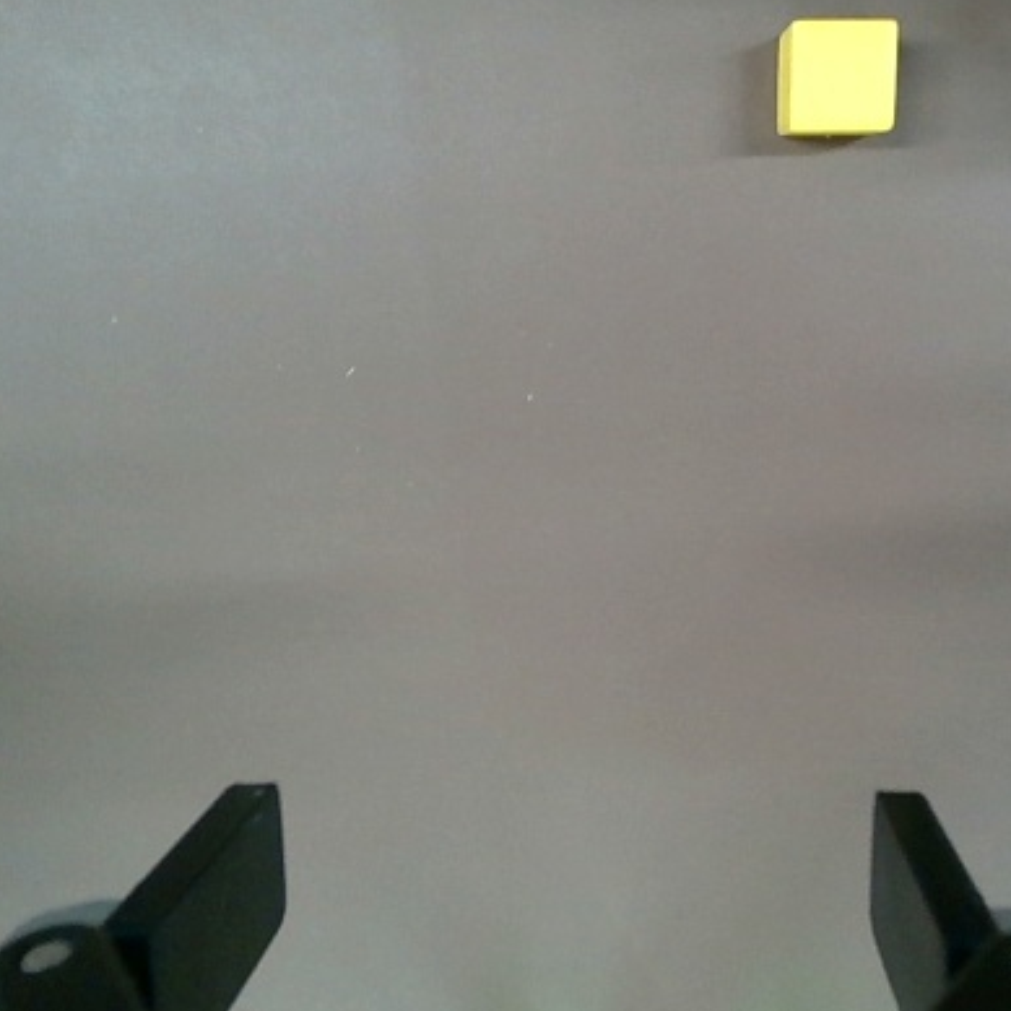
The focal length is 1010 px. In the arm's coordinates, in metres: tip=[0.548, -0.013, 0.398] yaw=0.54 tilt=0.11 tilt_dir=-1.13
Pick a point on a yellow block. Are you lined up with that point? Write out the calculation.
Yellow block: at (835, 58)
Spot straight below the gripper: (634, 397)
Error right in the picture ≈ 0.097 m
Error up in the picture ≈ 0.168 m
Picture right, in the arm's axes = (cos(yaw), sin(yaw)) = (cos(0.54), sin(0.54)) = (0.858, 0.514)
Picture up, in the arm's axes = (-sin(yaw), cos(yaw)) = (-0.514, 0.858)
Move = error right × picture right + error up × picture up = 0.097 × (0.858, 0.514) + 0.168 × (-0.514, 0.858) = (-0.003, 0.194) m
New position = tip + move = (0.548, -0.013) + (-0.003, 0.194) = (0.545, 0.181) m
Distance to move = √((-0.003)² + 0.194²) = 0.194 m
Lined up (within 0.02 m)? 0.194 ≥ 0.02, so no
